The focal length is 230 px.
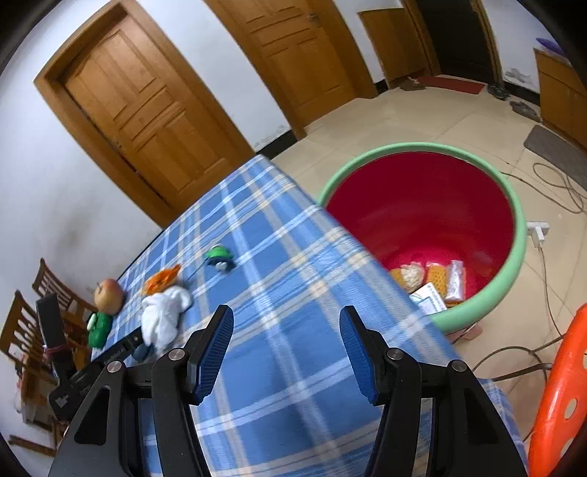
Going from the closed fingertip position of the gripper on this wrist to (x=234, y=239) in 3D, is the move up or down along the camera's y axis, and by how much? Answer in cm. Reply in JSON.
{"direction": "up", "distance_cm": 5.1}

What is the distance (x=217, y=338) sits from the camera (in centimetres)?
9.0

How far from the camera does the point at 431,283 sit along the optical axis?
1.123ft

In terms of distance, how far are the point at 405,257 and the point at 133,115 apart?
2.025m

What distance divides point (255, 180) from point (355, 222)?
6.66 inches

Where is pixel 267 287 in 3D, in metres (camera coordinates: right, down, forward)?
(-0.019, 0.032, 0.203)

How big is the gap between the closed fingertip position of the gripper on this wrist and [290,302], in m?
0.052

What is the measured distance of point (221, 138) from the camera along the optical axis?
1.650 m

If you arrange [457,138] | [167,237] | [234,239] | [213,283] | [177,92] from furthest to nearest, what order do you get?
1. [177,92]
2. [457,138]
3. [167,237]
4. [234,239]
5. [213,283]

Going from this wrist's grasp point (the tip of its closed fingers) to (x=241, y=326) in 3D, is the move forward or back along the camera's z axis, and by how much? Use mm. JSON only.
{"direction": "forward", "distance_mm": 60}

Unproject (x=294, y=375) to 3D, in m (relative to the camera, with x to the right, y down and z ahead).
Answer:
(0.004, 0.086, 0.141)

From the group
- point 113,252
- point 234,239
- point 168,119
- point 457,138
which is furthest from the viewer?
point 113,252

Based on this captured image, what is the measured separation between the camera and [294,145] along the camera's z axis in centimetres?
170.4

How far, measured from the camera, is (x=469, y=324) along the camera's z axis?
0.382 feet

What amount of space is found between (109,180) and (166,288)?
5.502 feet

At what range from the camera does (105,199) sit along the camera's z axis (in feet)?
4.299

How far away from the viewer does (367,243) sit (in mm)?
353

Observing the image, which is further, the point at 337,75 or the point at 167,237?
the point at 337,75

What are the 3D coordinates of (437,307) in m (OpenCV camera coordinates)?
(0.251, 0.094, 0.314)

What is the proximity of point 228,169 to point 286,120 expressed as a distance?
652mm

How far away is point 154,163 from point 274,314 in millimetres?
1970

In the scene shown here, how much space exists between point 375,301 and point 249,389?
0.115 metres

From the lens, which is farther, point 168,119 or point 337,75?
point 337,75

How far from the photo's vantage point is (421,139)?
1.048 meters

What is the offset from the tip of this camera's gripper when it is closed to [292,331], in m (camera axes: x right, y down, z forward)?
(0.002, 0.024, 0.035)

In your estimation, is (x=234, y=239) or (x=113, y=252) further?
(x=113, y=252)

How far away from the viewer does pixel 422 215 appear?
314 millimetres
